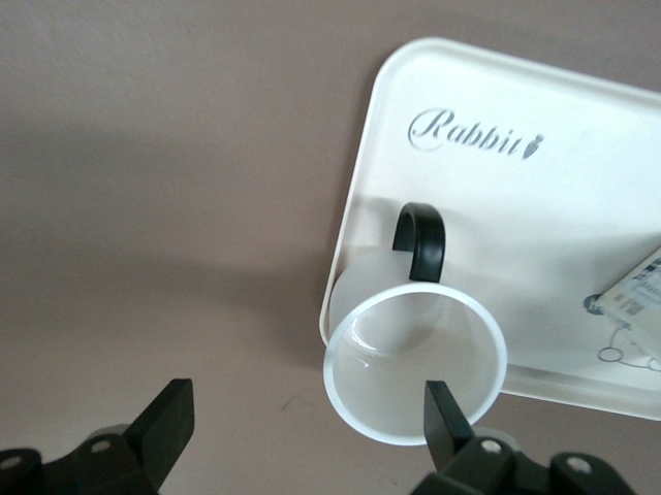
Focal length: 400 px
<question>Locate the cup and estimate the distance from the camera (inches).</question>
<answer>column 414, row 361, 11.2 inches</answer>
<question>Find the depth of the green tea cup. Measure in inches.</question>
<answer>I don't see any green tea cup in this image.</answer>
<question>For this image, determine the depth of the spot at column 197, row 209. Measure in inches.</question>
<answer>10.6 inches</answer>
